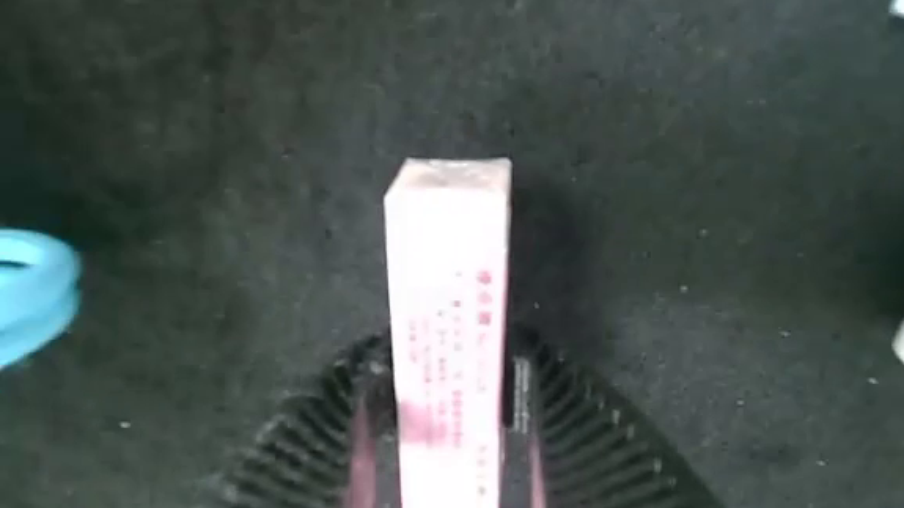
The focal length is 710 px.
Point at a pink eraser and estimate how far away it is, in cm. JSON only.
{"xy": [447, 208], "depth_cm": 10.0}
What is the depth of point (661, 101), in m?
0.118
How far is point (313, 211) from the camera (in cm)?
13.0
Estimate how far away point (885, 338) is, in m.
0.136
